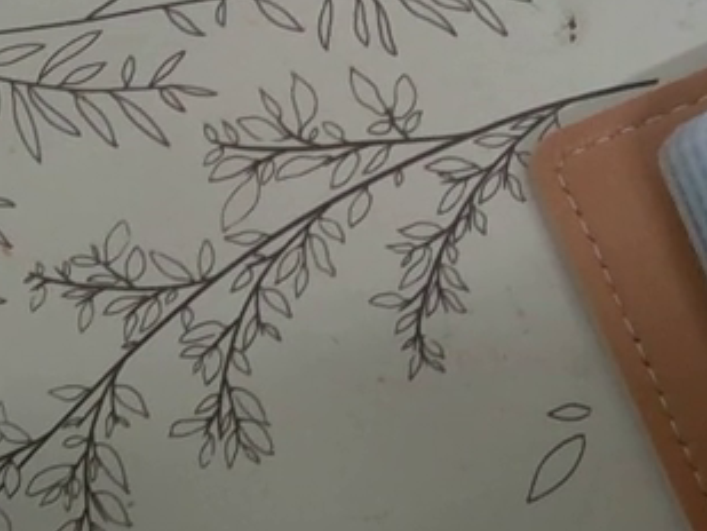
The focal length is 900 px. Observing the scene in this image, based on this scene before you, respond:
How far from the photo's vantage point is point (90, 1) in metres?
0.108

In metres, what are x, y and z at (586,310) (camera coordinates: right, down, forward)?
(0.026, 0.005, 0.106)

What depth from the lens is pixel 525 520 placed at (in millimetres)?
107

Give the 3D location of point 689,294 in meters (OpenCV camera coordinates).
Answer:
(0.037, 0.003, 0.104)

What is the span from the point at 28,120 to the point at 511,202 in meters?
0.060

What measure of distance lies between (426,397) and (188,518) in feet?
0.102

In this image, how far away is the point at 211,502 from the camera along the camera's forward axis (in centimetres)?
10.7

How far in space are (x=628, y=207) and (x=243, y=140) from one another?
4.5cm

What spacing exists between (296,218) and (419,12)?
0.029 metres

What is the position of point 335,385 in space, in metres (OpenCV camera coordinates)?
(-0.002, 0.014, 0.107)

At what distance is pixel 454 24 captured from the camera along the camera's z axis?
0.352 feet

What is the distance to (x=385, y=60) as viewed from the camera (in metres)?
0.107

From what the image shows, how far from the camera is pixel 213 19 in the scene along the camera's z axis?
0.354 feet

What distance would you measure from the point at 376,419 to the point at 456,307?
0.016 m

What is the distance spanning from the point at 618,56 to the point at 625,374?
0.120 feet

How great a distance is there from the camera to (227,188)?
10.8 cm

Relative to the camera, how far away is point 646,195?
104 millimetres

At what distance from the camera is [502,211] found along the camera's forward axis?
10.7 centimetres
